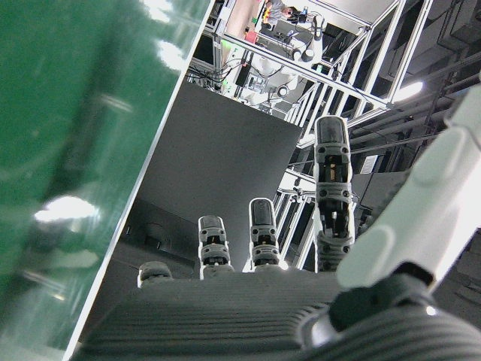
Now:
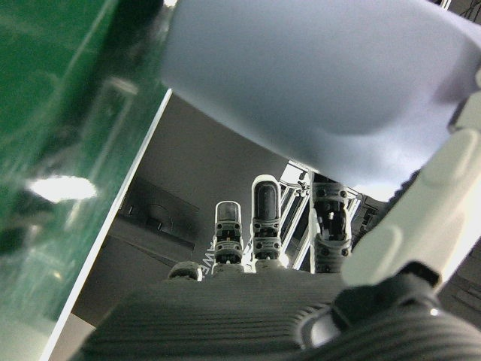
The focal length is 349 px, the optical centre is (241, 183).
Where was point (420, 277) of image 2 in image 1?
on the gripper
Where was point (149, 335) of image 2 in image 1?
on the gripper
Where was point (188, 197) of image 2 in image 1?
[185, 214]
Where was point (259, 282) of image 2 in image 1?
on the gripper
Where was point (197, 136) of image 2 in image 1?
[191, 153]
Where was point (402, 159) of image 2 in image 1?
hidden
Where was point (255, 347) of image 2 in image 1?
on the gripper
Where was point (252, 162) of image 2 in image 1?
[248, 176]
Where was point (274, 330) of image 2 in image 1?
on the gripper
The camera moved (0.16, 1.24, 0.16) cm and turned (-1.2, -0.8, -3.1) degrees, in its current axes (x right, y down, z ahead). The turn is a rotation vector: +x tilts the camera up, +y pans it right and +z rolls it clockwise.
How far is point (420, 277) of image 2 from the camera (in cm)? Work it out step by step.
Match in image 1: it moves with the camera, so can't triangulate
Depth by eye ≈ 7.2 cm
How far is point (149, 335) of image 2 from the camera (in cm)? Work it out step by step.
Match in image 1: it moves with the camera, so can't triangulate
Depth by eye ≈ 7.2 cm
